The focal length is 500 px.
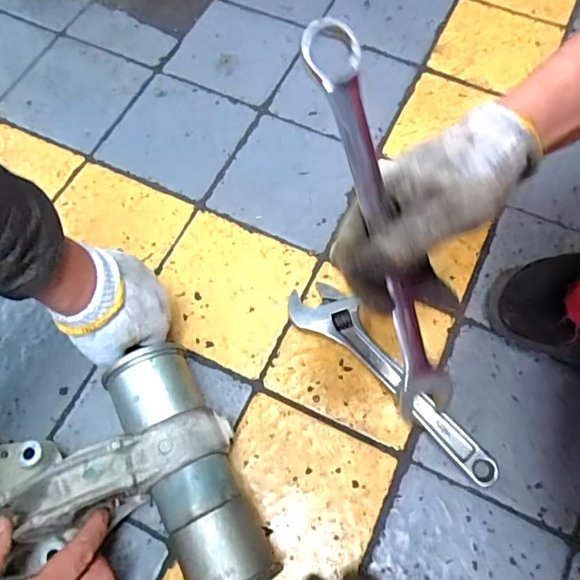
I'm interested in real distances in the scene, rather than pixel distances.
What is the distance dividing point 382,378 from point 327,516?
13.5cm

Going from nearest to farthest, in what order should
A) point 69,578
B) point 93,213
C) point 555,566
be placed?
point 69,578
point 555,566
point 93,213

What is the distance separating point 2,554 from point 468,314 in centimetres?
45.3

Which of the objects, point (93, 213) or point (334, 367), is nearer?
point (334, 367)

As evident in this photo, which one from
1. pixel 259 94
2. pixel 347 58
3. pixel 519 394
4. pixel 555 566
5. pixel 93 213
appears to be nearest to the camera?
pixel 347 58

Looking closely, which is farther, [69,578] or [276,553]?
[276,553]

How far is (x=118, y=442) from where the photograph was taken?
1.264 feet

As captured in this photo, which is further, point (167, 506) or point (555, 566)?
point (555, 566)

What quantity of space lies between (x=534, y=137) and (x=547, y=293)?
214 millimetres

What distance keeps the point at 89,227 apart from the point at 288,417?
0.994 feet

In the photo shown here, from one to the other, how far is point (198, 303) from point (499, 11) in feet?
1.894

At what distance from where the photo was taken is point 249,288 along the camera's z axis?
0.533m

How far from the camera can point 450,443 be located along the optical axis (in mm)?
458

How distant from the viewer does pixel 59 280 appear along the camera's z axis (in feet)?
1.208

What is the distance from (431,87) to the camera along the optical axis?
25.22 inches

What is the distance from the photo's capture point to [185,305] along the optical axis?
526 mm

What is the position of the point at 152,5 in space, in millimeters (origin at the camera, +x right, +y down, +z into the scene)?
(-189, -393, 704)

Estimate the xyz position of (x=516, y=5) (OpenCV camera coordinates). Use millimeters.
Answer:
(316, -398, 700)

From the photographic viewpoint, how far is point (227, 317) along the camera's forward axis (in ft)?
1.709

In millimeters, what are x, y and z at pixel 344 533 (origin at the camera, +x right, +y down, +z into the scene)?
(48, 215, 441)

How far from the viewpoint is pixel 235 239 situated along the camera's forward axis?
0.557 m

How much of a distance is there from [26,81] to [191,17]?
0.233 meters

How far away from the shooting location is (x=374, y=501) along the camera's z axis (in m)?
0.451
